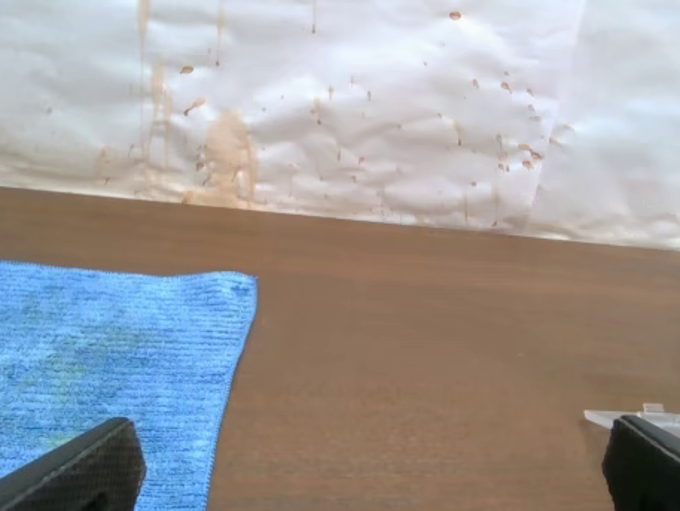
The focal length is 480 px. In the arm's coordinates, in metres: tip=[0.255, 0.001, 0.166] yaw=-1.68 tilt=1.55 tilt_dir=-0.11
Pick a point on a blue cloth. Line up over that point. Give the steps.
Blue cloth: at (46, 349)
Going straight down, the gripper lands: below the picture
Error right in the picture ≈ -0.221 m
Error up in the picture ≈ 0.196 m
Picture right, in the arm's axes = (cos(yaw), sin(yaw)) = (cos(-1.68), sin(-1.68)) = (-0.109, -0.994)
Picture up, in the arm's axes = (-sin(yaw), cos(yaw)) = (0.994, -0.109)
Move = error right × picture right + error up × picture up = -0.221 × (-0.109, -0.994) + 0.196 × (0.994, -0.109) = (0.219, 0.198) m
Target = tip + move = (0.255, 0.001) + (0.219, 0.198) = (0.474, 0.199) m
Distance to move = √(0.219² + 0.198²) = 0.295 m
Lined up before the move (within 0.02 m)? 0.295 ≥ 0.02, so no
